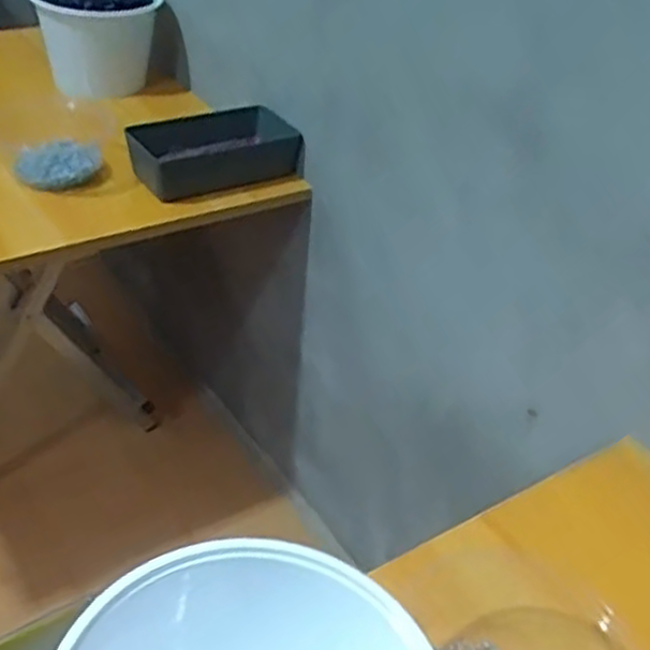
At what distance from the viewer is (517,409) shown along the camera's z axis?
74.4cm

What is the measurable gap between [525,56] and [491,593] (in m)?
0.41

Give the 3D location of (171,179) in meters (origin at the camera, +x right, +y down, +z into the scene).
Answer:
(-0.170, -0.159, 0.875)

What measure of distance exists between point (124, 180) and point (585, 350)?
1.723 ft

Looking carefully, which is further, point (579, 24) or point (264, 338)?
point (264, 338)

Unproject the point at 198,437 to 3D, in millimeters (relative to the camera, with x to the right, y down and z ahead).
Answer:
(-209, 186, 1293)

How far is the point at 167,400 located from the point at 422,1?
77.3 centimetres

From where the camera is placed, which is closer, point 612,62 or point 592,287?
point 612,62

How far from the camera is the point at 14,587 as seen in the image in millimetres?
1062

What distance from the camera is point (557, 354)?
684mm

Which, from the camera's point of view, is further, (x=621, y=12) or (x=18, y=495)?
(x=18, y=495)

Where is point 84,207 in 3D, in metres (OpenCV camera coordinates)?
(-0.270, -0.131, 0.883)

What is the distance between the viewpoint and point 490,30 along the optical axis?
658mm

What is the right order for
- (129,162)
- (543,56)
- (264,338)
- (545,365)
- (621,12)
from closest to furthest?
(621,12) < (543,56) < (545,365) < (129,162) < (264,338)

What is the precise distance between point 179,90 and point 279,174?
0.933ft

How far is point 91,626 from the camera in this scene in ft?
1.09

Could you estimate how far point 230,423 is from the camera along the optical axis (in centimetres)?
128.6

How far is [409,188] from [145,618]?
0.54 meters

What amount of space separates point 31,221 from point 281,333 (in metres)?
0.41

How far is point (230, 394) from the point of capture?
4.156ft

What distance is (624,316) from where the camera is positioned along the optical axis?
615 millimetres

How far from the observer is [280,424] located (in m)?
1.27

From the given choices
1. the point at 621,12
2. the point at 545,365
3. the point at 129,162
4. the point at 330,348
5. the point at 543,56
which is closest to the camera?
the point at 621,12
